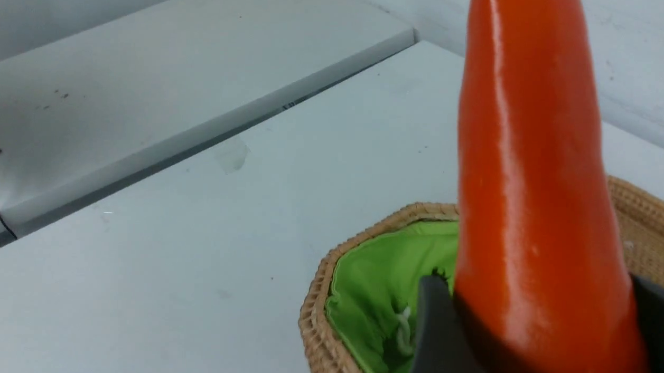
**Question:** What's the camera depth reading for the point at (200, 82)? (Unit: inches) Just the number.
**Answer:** 32.9

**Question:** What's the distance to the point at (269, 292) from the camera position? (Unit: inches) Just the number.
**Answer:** 19.7

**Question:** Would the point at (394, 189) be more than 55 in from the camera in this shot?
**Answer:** Nope.

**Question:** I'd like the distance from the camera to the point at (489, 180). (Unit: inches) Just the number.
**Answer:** 3.7

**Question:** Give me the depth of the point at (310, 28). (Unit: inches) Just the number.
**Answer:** 36.8

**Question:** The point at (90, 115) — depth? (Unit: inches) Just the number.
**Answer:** 31.6

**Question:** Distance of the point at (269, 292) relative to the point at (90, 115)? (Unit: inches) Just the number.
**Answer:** 19.9

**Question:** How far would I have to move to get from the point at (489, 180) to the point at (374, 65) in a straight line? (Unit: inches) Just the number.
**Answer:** 30.0

